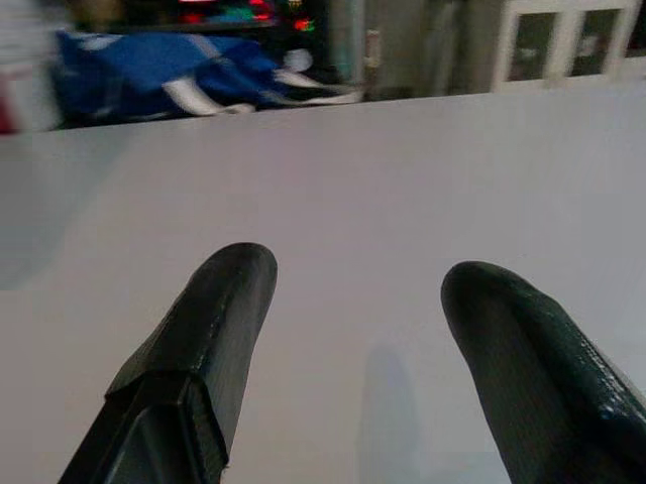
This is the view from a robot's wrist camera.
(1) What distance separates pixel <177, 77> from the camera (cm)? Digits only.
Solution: 70.3
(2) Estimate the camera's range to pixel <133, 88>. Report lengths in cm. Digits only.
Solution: 68.7
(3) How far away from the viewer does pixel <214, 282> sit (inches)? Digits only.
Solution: 3.1
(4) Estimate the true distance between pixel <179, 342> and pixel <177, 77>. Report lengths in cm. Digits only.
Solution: 74.3
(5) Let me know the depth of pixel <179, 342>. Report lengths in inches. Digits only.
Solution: 2.5
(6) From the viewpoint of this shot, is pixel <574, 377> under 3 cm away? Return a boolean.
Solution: False
